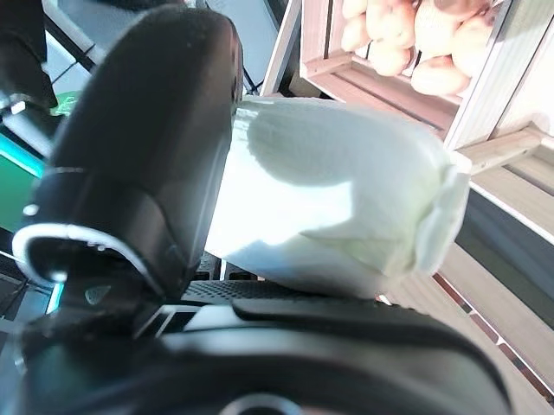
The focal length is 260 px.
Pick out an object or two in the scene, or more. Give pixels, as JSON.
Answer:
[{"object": "stalk", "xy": [345, 207]}]

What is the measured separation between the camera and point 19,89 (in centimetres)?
13.7

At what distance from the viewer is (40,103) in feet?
0.469
